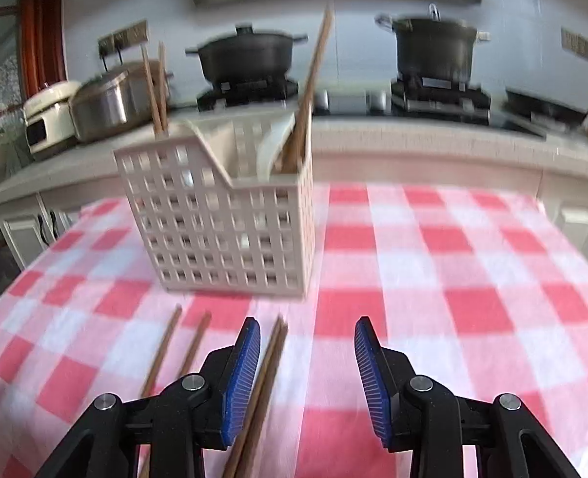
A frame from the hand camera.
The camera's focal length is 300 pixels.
the spot at pixel (506, 176) camera distance - 16 inches
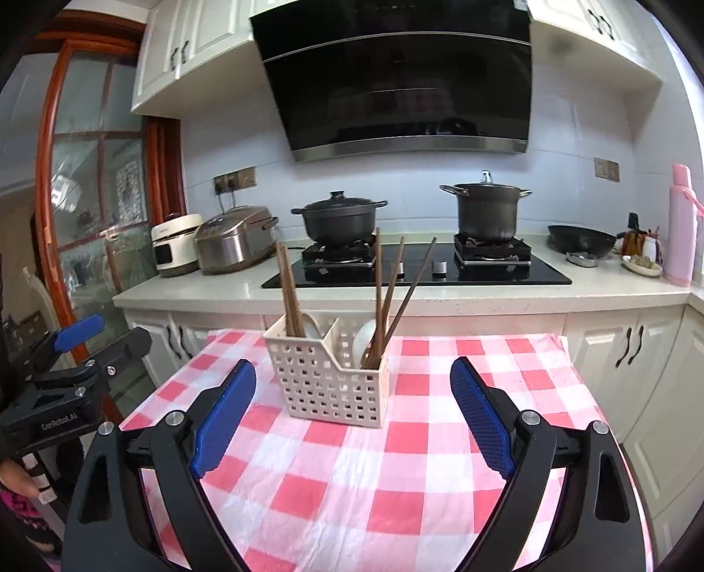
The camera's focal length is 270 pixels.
the spot at pixel (422, 383) camera distance - 17 inches
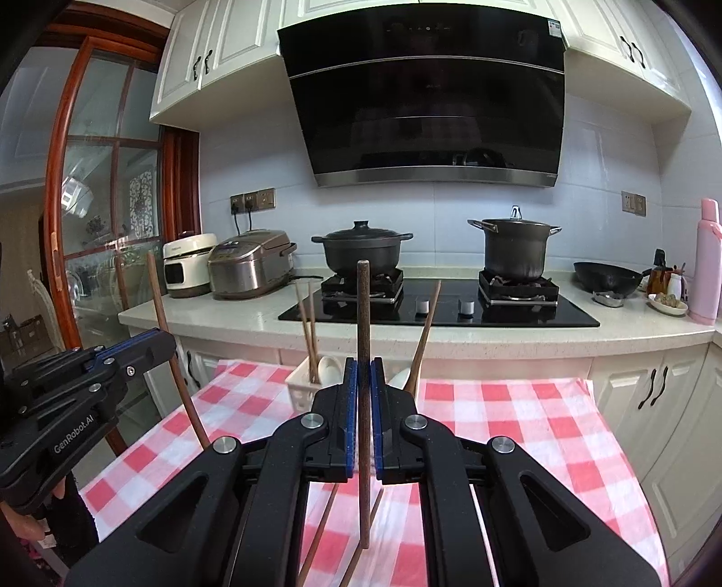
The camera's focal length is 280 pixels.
the spot at pixel (148, 342) camera distance - 5 inches
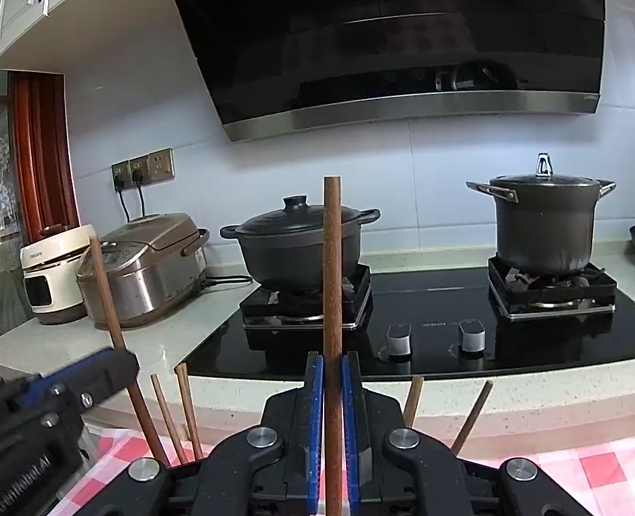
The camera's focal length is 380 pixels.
the spot at pixel (407, 188) camera distance - 36 inches
